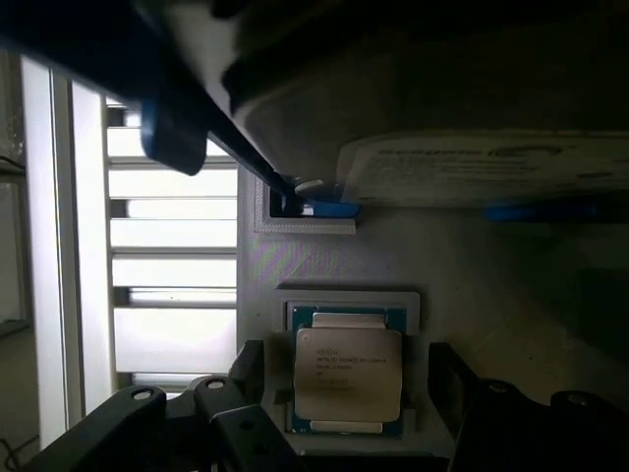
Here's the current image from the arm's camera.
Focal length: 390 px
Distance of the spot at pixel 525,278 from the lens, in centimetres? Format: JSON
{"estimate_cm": 16.0}

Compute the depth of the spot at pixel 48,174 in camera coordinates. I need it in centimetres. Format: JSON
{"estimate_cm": 17.0}

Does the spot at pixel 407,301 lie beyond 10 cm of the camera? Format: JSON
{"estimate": true}

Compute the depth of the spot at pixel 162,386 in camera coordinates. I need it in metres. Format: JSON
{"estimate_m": 0.178}

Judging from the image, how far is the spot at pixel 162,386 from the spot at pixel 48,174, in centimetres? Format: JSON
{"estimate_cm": 10.9}

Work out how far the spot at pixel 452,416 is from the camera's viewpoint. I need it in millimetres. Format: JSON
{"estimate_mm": 119}

